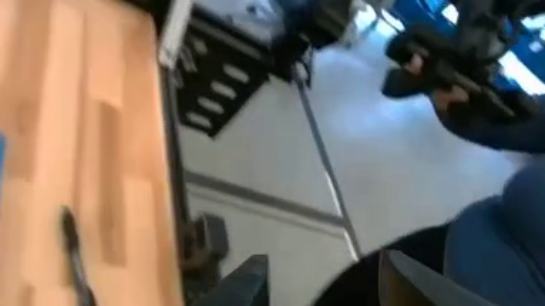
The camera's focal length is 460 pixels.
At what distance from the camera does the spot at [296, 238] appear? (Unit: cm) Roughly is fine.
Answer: 207 cm.
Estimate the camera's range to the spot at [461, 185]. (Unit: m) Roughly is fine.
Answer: 4.02 m.
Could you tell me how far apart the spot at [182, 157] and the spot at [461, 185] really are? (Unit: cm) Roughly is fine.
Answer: 389 cm.
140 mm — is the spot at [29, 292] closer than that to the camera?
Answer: Nope.
